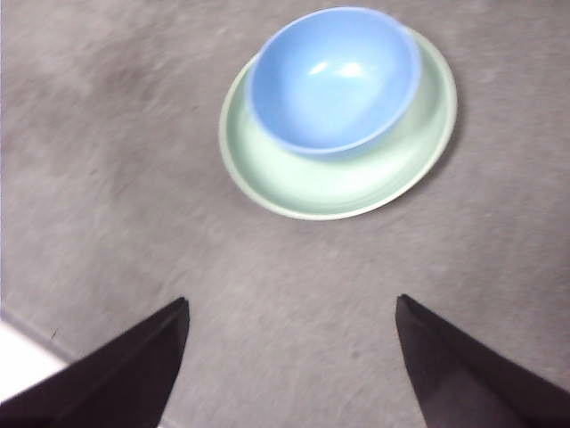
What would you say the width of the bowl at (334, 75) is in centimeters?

13.8 centimeters

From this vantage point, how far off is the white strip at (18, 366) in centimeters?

35.5 centimeters

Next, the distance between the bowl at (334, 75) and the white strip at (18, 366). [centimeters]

39.2 centimeters

